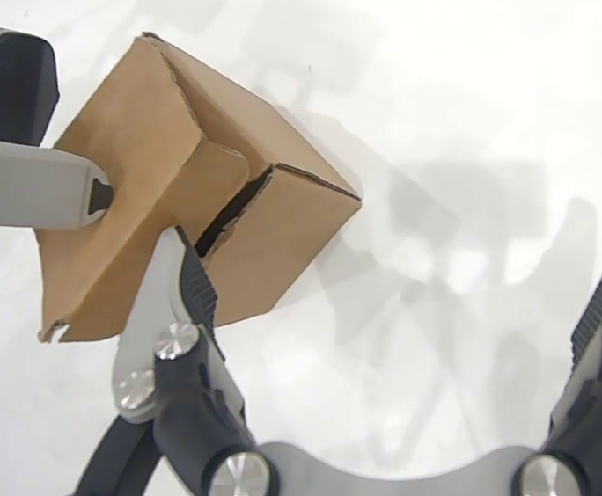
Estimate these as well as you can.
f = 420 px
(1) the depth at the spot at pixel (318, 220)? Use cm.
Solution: 18.5 centimeters
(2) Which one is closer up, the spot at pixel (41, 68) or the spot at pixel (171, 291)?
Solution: the spot at pixel (171, 291)
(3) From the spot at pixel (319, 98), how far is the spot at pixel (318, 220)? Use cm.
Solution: 7.3 centimeters
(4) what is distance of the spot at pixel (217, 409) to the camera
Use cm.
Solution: 7.9 centimeters
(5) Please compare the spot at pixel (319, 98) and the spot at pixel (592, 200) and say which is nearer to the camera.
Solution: the spot at pixel (592, 200)
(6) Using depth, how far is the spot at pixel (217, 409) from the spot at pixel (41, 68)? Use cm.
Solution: 21.0 centimeters
